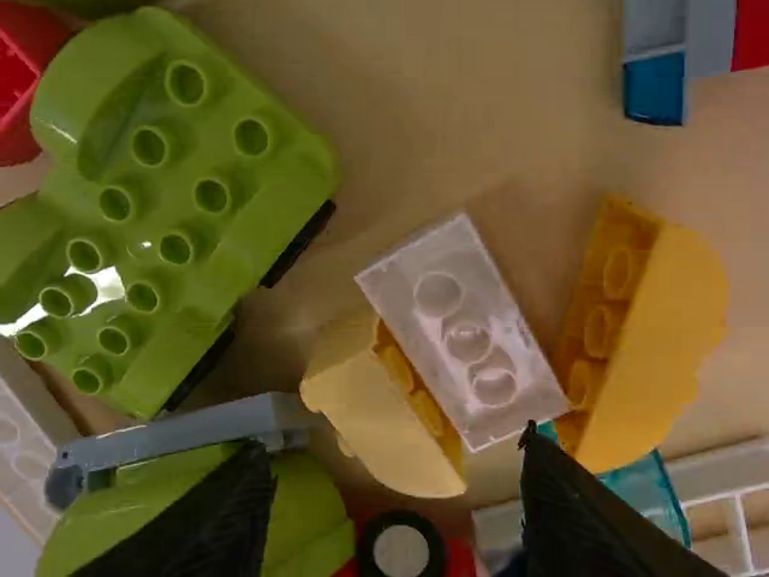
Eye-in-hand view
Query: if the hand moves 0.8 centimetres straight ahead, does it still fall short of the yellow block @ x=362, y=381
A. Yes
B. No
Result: A.
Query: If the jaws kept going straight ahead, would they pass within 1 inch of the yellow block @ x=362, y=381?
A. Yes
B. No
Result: A.
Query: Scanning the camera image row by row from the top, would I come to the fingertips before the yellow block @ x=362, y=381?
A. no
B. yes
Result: A.
